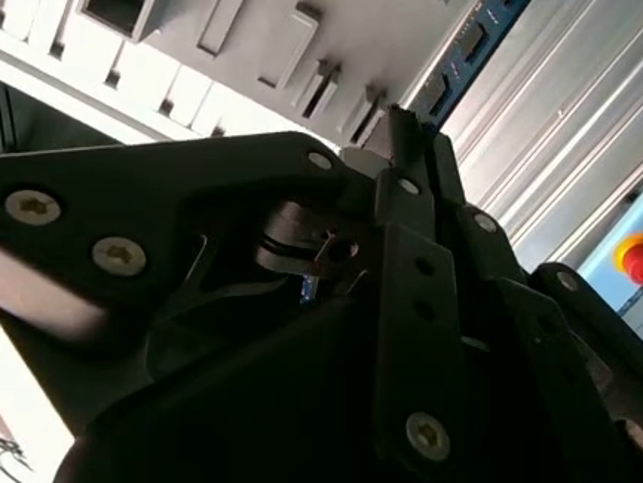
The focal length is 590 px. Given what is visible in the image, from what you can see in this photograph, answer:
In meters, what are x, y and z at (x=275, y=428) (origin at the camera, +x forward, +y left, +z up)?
(0.069, 0.005, -0.021)

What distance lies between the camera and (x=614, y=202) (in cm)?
43.1

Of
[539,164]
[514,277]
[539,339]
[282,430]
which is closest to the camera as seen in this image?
[282,430]

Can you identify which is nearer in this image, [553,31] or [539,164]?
[553,31]

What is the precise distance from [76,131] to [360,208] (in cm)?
138.9

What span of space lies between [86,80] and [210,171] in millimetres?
360

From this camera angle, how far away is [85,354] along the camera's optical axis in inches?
3.00

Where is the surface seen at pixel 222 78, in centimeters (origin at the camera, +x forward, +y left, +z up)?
(39.6, 6.7, 11.0)

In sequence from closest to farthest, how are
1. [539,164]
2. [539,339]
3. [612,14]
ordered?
[539,339] < [612,14] < [539,164]

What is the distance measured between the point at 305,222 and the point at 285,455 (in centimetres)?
5.4

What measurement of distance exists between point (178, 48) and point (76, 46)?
7.3cm

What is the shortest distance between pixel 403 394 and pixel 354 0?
331 mm

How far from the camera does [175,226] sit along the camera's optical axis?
3.43 inches

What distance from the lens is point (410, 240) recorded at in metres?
0.103

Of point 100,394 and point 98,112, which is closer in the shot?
point 100,394

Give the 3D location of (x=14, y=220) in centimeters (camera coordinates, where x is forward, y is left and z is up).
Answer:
(7.6, 3.8, 0.3)

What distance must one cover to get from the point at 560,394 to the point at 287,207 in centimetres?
5.7

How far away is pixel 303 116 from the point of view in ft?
1.256

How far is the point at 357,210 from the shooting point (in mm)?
120

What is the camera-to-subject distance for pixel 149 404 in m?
0.066

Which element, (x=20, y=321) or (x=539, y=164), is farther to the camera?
(x=539, y=164)

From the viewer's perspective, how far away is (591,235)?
1.471ft

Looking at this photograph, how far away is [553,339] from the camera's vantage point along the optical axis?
9.3 centimetres
